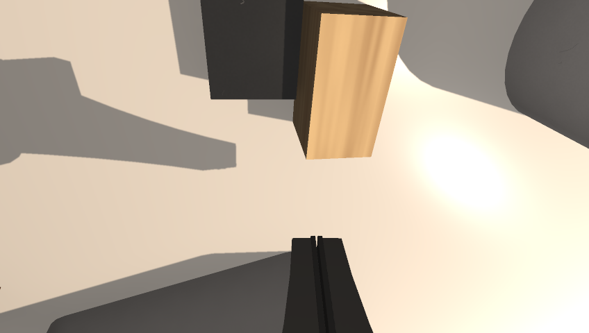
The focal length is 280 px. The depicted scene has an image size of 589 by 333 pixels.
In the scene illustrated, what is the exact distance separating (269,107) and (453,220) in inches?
6.20

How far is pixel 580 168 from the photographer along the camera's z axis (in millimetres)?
191

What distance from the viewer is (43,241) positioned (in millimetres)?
151

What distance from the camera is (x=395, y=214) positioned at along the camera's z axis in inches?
7.34

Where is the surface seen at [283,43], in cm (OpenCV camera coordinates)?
(-0.4, -4.1, 9.5)

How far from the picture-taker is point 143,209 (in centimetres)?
15.0

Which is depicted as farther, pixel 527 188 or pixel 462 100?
pixel 527 188

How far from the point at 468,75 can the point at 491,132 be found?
0.044 meters

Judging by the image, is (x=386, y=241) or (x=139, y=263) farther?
(x=386, y=241)

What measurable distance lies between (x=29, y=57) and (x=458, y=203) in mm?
233

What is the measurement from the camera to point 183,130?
0.128 metres

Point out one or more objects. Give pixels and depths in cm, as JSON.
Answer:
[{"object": "block", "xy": [344, 77], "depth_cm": 9.2}]

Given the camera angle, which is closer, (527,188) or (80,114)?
(80,114)

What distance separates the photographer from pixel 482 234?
218 millimetres

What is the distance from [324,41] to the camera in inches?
3.32

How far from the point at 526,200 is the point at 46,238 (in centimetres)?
30.0

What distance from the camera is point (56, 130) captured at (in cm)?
11.8

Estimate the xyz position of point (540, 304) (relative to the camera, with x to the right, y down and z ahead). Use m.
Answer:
(0.278, 0.157, 0.321)
